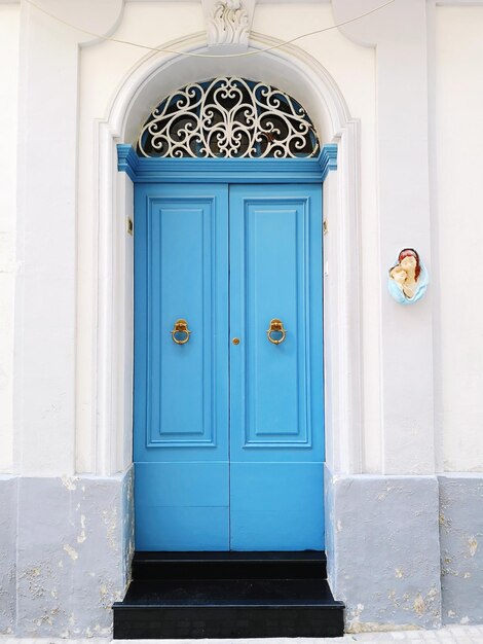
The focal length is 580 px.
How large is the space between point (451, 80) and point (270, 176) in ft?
4.63

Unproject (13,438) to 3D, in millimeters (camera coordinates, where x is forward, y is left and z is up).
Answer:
(3895, 1536, -787)

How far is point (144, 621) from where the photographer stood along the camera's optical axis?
3.70m

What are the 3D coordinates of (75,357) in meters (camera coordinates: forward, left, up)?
(3.90, 1.12, -0.24)

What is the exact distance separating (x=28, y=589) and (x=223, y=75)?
3849 mm

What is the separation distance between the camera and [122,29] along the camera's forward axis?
4.00 meters

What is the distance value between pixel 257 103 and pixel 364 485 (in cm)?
287

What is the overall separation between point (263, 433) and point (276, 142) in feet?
7.18

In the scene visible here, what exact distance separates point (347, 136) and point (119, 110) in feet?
5.17

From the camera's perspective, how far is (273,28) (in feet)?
13.2

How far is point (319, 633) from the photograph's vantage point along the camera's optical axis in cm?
370

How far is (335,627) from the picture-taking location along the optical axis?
12.2 feet

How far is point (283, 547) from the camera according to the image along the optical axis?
424 centimetres

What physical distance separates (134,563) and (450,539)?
2195mm

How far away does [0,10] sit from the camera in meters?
4.00

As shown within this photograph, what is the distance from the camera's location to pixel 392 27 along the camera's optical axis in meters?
3.97

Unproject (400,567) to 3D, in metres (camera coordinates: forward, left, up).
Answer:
(3.79, -1.04, -1.61)

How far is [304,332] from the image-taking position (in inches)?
170
